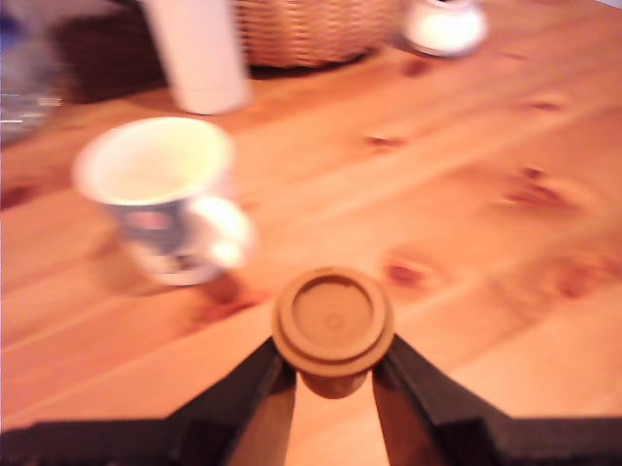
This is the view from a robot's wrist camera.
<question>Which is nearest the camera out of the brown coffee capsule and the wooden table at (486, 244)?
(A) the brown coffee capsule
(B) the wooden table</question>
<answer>(A)</answer>
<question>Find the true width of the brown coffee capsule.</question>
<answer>0.03 m.</answer>
